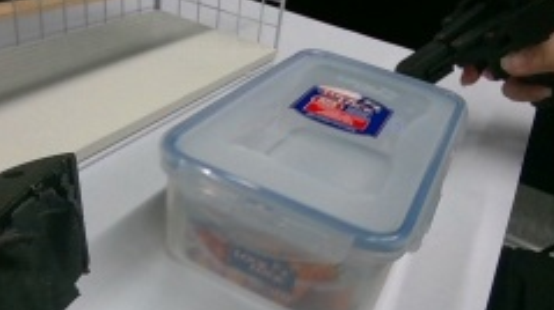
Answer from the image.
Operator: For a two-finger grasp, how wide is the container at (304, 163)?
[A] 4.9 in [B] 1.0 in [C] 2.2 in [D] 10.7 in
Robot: A
